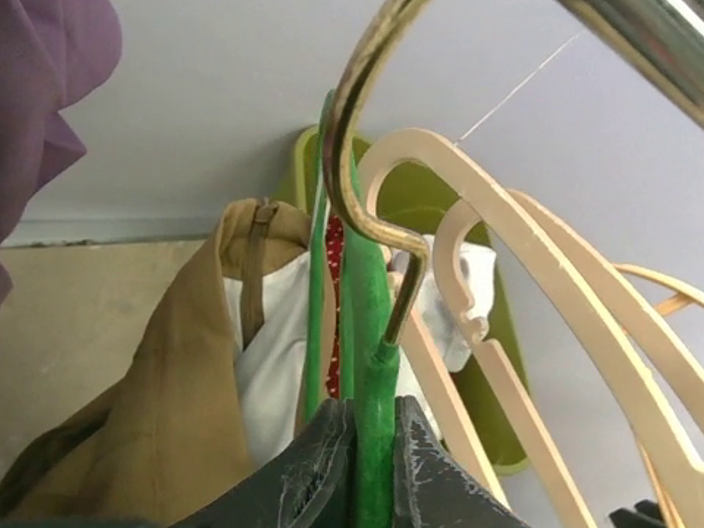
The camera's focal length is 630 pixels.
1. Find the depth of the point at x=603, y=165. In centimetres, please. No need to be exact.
Approx. 72 cm.
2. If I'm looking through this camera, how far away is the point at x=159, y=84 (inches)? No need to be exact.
Approx. 22 in.
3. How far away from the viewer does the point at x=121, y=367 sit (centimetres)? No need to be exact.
Approx. 60 cm.
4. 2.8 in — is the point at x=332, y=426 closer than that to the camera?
No.
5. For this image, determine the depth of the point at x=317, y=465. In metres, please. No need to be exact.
Approx. 0.10 m.
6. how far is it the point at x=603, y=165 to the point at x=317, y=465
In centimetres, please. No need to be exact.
Approx. 71 cm.
